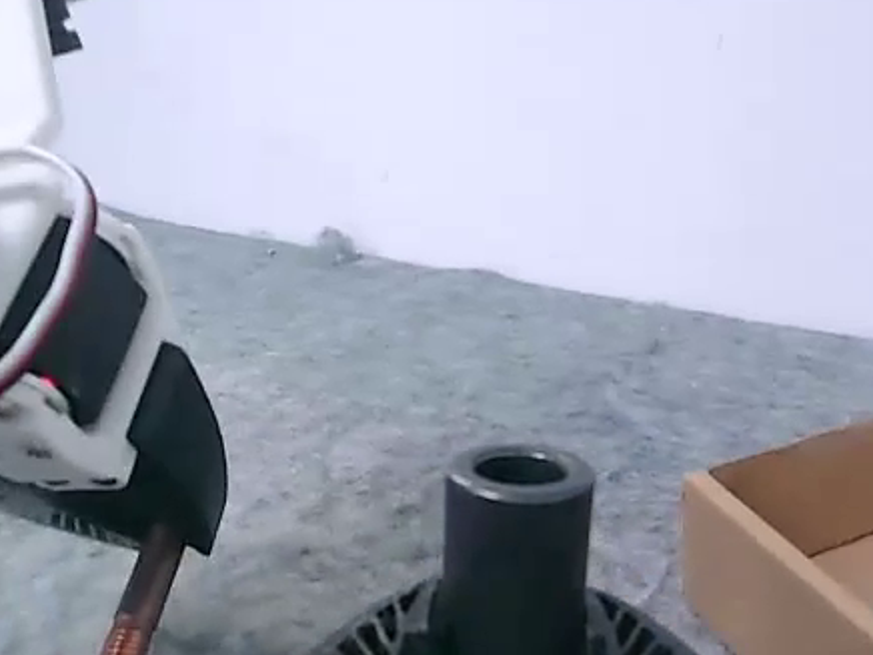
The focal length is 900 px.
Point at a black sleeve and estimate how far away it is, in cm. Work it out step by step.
Location: (513, 587)
Edges: (434, 593), (584, 599)
Span in the image = √((584 - 434)² + (599 - 593)²) = 150 px
True span ≈ 2.0 cm
Distance = focal length × true span / span in the image = 900 × 2.0 / 150 = 12.0 cm
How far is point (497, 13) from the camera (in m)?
0.423
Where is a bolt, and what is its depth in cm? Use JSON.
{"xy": [125, 643], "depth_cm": 20.1}
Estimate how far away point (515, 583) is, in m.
0.112
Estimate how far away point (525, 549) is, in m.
0.111
